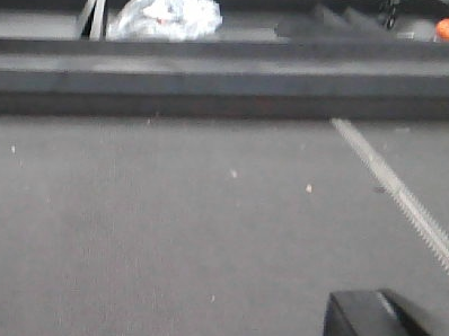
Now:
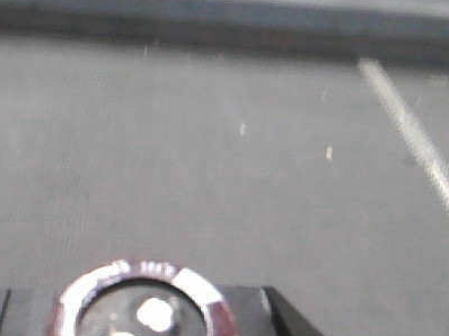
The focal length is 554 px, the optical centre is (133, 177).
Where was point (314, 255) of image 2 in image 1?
[300, 264]
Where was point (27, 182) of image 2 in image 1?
[56, 222]
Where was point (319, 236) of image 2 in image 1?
[304, 249]
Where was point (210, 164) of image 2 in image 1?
[208, 201]
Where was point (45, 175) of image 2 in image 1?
[71, 216]
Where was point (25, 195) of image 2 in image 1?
[55, 232]
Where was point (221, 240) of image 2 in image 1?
[221, 256]
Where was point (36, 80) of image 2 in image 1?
[58, 148]
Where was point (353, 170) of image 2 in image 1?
[331, 200]
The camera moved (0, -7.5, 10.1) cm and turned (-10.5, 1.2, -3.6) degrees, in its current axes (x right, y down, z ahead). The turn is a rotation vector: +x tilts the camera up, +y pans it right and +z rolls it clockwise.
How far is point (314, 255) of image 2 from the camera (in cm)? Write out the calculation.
In image 1: (300, 264)
Lens distortion: small
Corrected for the turn = (300, 264) rotated by (10.5, -1.2, 3.6) degrees = (283, 171)
Disparity in y = 171 - 255 = -84 px
Pixels from centre = 171 - 177 = -6 px
Depth = (focal length × move down - pixels from centre × move ahead) / disparity = (554 × (-7.5) - (-6) × 10.1) / (-84) = (-4155 - (-60.6)) / (-84) = -4094.4 / (-84) = 48.7 cm
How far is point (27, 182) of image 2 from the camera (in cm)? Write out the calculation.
In image 1: (56, 222)
Lens distortion: small
Corrected for the turn = (56, 222) rotated by (10.5, -1.2, 3.6) degrees = (44, 115)
Disparity in y = 115 - 182 = -67 px
Pixels from centre = 115 - 177 = -62 px
Depth = (focal length × move down - pixels from centre × move ahead) / disparity = (554 × (-7.5) - (-62) × 10.1) / (-67) = (-4155 - (-626.2)) / (-67) = -3528.8 / (-67) = 52.7 cm
